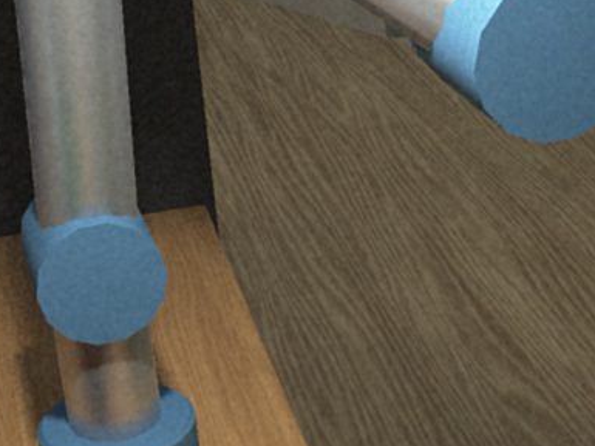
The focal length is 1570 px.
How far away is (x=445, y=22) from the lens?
2.533 feet

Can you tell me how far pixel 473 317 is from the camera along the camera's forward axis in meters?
2.761

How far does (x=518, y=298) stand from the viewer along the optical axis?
2812 mm

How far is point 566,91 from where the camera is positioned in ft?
2.479

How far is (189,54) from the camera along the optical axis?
4.814 feet

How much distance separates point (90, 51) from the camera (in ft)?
3.142

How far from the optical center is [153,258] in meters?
1.005
